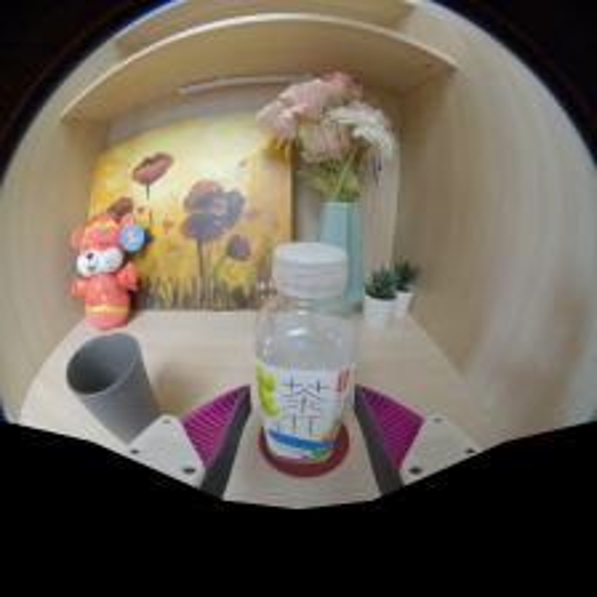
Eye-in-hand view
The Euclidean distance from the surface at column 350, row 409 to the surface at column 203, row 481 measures twenty-one centimetres.
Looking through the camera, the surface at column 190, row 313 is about forty-two centimetres away.
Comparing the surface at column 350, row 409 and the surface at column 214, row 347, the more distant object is the surface at column 214, row 347.
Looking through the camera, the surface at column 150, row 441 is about seven centimetres away.
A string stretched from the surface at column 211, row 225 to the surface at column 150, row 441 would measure thirty-eight centimetres.
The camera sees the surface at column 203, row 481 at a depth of six centimetres.
